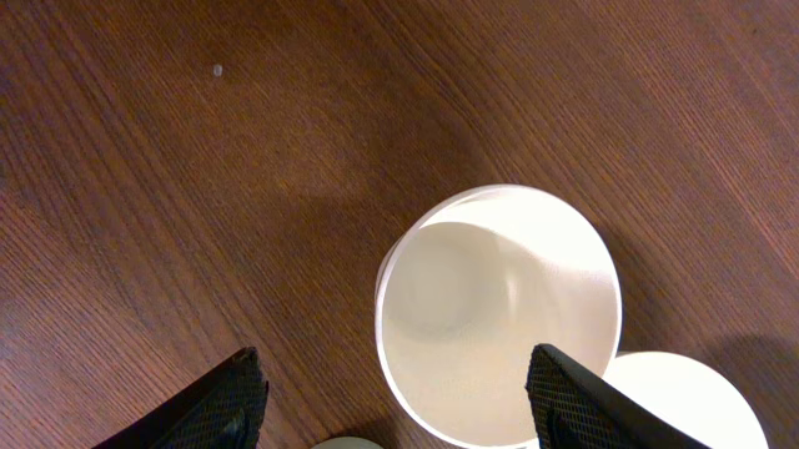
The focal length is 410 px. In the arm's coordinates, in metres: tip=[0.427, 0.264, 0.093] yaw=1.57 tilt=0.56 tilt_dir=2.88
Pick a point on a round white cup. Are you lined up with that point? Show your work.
Round white cup: pixel (497, 281)
Where the gripper would land: (364, 312)
Error right in the picture ≈ 0.063 m
Error up in the picture ≈ 0.016 m
Picture right, in the arm's axes = (cos(yaw), sin(yaw)) = (cos(1.57), sin(1.57)) = (0.001, 1.000)
Picture up, in the arm's axes = (-sin(yaw), cos(yaw)) = (-1.000, 0.001)
Move = error right * picture right + error up * picture up = 0.063 * (0.001, 1.000) + 0.016 * (-1.000, 0.001) = (-0.016, 0.063) m
Target = tip + move = (0.427, 0.264) + (-0.016, 0.063) = (0.411, 0.327) m
Length of the move = sqrt((-0.016)^2 + 0.063^2) = 0.065 m
Lined up (within 0.02 m)? 0.065 >= 0.02, so no
